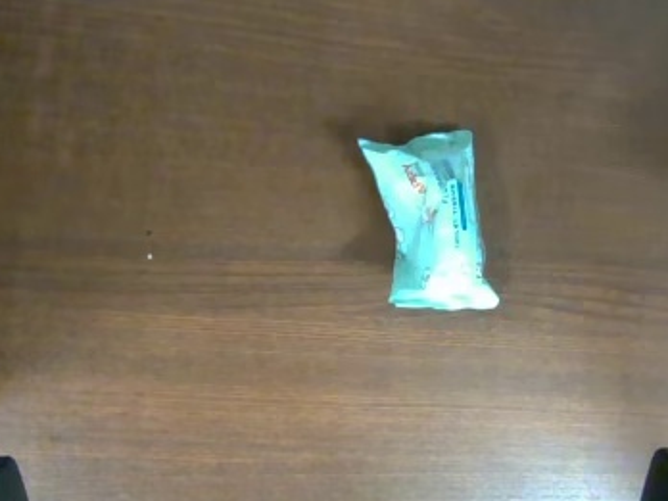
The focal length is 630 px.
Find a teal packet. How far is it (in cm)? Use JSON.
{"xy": [425, 169], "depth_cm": 39.9}
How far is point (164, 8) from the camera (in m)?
0.42
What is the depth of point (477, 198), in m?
0.45
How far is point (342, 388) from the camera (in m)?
0.43
